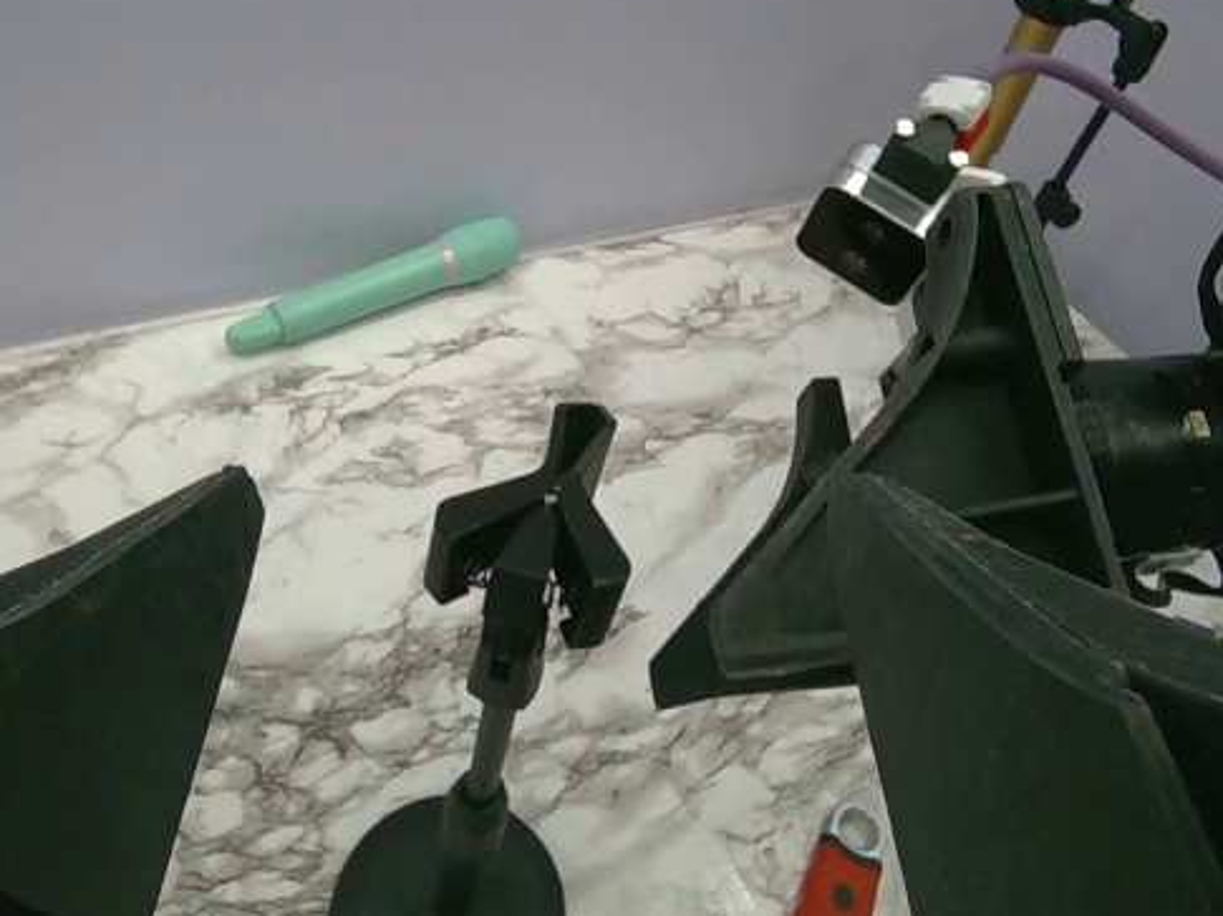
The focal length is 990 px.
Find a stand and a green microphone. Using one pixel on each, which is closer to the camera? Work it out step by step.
Stand: at (447, 889), depth ≈ 42.2 cm
Green microphone: at (480, 251), depth ≈ 76.0 cm
Depths: 42.2 < 76.0
Answer: stand
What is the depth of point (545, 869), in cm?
47.9
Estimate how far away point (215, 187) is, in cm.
65.4
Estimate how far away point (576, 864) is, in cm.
49.3
